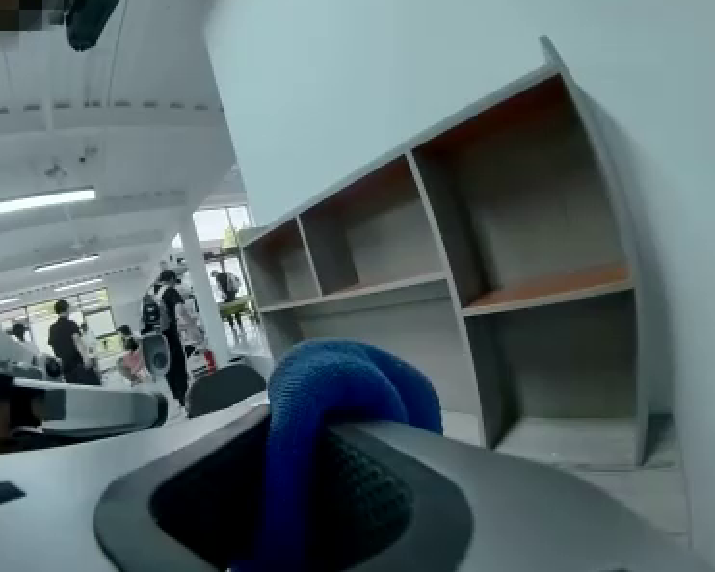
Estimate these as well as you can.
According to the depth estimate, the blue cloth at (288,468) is 0.094 m from the camera.
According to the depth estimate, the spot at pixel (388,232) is 0.673 m from the camera.
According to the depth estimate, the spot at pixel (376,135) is 0.624 m from the camera.
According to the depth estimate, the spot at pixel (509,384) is 0.570 m from the camera.
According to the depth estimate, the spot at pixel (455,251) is 0.493 m from the camera.
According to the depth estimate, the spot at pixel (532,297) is 0.404 m from the camera.
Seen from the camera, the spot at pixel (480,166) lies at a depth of 0.510 m.
